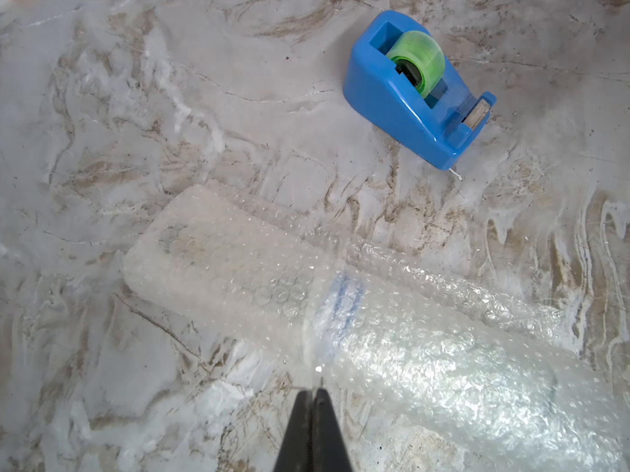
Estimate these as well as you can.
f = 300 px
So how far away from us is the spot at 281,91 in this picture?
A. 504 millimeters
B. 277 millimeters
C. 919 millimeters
B.
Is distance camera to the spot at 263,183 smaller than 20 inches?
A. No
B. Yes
B.
